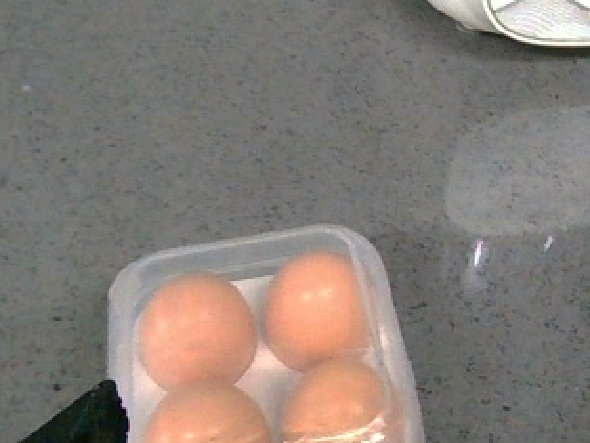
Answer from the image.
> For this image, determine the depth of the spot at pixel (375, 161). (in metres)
about 0.390 metres
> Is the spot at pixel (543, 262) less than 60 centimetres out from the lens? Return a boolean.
true
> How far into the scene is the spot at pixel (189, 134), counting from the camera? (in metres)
about 0.408 metres
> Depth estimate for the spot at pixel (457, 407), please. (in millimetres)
about 299 millimetres
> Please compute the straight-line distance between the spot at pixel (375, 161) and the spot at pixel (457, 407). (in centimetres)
about 14.1 centimetres
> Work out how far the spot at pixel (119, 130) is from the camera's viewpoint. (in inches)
about 16.2 inches
